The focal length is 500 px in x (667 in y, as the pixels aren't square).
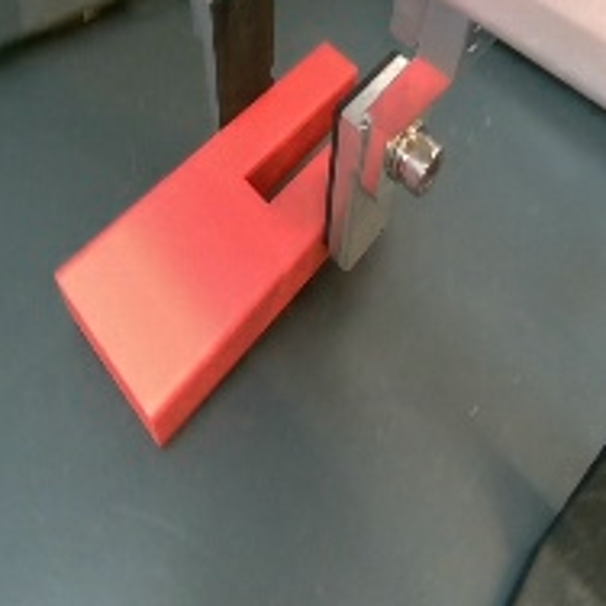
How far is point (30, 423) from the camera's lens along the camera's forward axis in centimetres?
11.9

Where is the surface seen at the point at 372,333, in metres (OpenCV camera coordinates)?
(0.020, 0.006, 0.146)

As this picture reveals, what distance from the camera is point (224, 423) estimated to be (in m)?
0.13

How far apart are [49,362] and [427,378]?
0.10 metres

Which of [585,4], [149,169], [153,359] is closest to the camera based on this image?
[585,4]

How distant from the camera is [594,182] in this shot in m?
0.19

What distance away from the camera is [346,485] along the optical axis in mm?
124

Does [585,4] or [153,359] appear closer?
[585,4]

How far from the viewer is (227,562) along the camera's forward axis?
0.366 feet

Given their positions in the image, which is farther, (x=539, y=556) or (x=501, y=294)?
(x=501, y=294)

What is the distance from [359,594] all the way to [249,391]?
1.75 inches

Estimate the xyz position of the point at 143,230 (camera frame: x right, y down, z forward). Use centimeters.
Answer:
(-4.1, -1.4, 12.8)

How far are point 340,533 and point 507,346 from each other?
6.8cm

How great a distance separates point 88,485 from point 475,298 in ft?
0.38

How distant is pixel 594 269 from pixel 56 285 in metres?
0.17

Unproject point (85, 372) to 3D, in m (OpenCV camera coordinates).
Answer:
(-0.056, 0.013, 0.127)

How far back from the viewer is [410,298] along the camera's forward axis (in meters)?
0.15

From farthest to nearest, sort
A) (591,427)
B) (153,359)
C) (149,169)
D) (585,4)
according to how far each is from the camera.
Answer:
(149,169)
(591,427)
(153,359)
(585,4)

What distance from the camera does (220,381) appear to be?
0.13m

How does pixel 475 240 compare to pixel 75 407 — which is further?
pixel 475 240

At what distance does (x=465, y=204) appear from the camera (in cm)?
17.7

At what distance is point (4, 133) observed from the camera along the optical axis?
0.16m

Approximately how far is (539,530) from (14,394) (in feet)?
0.43
